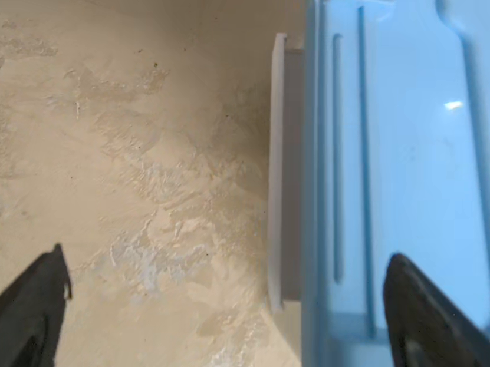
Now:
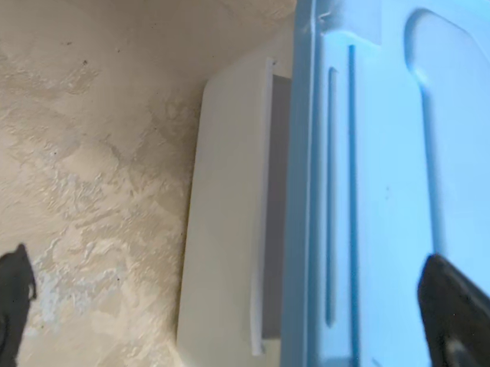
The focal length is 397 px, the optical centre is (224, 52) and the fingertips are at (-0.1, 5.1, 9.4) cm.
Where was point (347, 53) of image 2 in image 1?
[356, 16]
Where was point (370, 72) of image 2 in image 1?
[385, 31]
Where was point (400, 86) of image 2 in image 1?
[431, 40]
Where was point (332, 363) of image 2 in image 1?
[342, 318]
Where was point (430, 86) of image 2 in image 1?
[473, 34]
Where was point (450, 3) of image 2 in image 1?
out of view
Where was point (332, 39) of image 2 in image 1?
[336, 5]
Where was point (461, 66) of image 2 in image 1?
out of view
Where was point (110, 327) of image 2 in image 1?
[204, 296]
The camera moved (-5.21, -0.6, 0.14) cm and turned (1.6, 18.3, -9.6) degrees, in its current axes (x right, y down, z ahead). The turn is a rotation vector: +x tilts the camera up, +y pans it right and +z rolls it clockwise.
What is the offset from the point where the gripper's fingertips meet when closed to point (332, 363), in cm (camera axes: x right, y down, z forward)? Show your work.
Match in image 1: (342, 318)
Lens distortion: small
With the camera's turn undone = (342, 318) rotated by (-1.6, -18.3, 9.6) degrees = (167, 333)
Shift in x = 167 − 332 = -165 px
Pixels from centre = 167 − 224 = -57 px
Depth = (focal length × move right − pixels from centre × move ahead) / shift = (397 × (-5.21) − (-57) × 0.14) / (-165) = (-2068.37 − (-7.98)) / (-165) = -2060.39 / (-165) = 12.5 cm
Right of the camera ≈ 3.4 cm
Down from the camera ≈ 9.2 cm
Offset = (right, down, depth) − fingertips = (3.4, 9.2, 12.5) − (-0.1, 5.1, 9.4) = (3.5, 4.1, 3.1) cm
Between the fingers? no
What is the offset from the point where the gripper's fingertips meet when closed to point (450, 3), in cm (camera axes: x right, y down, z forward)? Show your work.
Match in image 1: out of view, so can't triangulate
Estimated depth ≈ 20.1 cm
Right of the camera ≈ 11.5 cm
Down from the camera ≈ -2.3 cm
Offset = (right, down, depth) − fingertips = (11.5, -2.3, 20.1) − (-0.1, 5.1, 9.4) = (11.6, -7.4, 10.7) cm
Between the fingers? no
